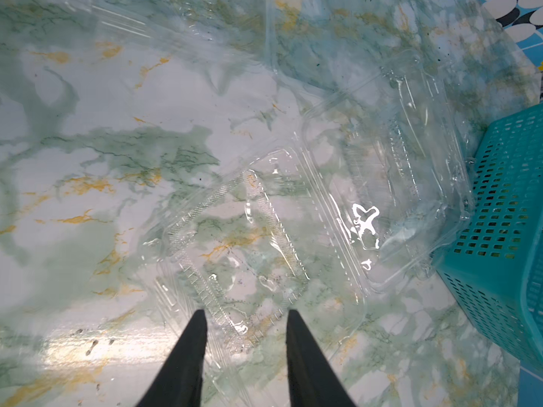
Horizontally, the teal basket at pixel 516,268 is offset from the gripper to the right.
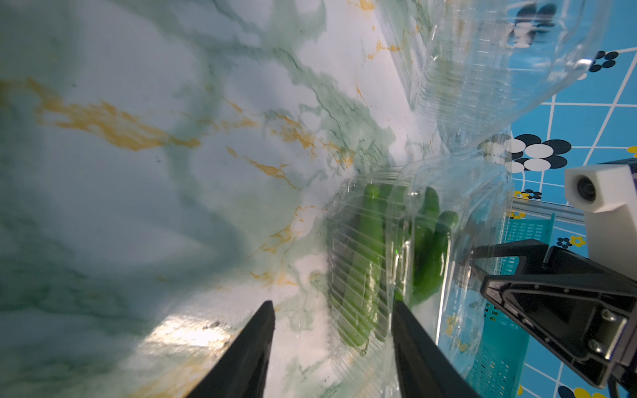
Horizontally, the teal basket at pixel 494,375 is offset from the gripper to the right.
